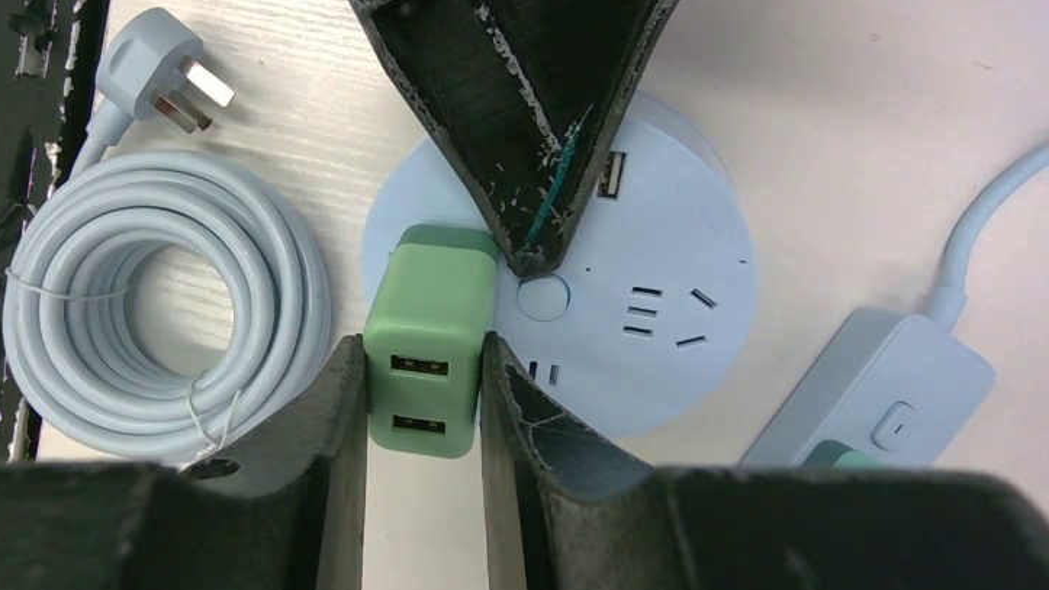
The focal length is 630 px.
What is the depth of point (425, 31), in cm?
13.2
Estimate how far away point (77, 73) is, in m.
0.232
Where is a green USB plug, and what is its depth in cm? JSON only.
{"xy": [433, 308], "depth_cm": 13.5}
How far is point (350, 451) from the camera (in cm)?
10.2
